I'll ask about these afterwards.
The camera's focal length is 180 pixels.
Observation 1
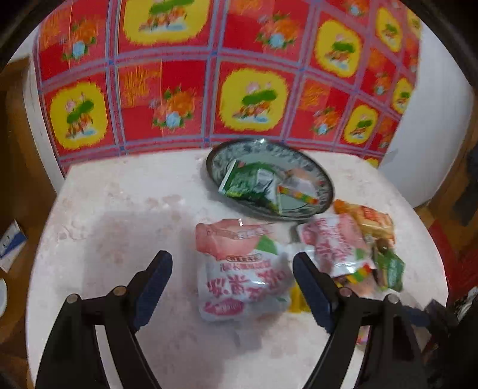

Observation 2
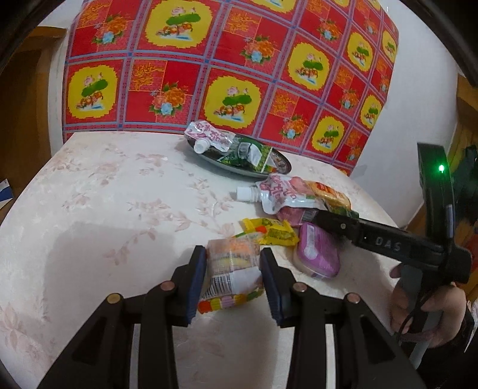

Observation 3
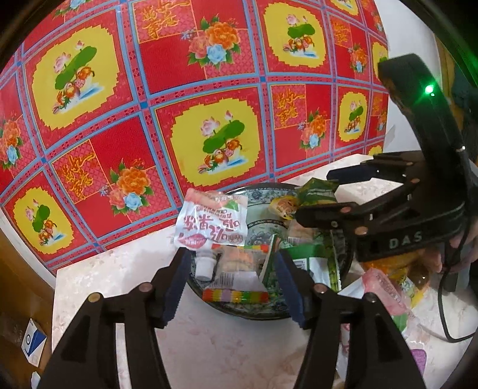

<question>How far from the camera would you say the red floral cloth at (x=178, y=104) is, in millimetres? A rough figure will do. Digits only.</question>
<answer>177</answer>
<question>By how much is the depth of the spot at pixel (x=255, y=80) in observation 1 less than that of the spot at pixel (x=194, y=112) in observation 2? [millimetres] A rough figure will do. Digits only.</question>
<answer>91</answer>
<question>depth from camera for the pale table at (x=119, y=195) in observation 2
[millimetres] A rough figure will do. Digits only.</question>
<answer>157</answer>
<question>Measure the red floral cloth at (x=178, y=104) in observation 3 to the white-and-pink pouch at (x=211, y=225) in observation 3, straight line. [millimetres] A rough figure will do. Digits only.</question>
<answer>136</answer>
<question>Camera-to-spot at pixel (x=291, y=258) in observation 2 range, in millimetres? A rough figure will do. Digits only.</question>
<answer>155</answer>
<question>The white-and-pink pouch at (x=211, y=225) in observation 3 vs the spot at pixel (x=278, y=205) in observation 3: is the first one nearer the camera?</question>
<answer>Yes</answer>
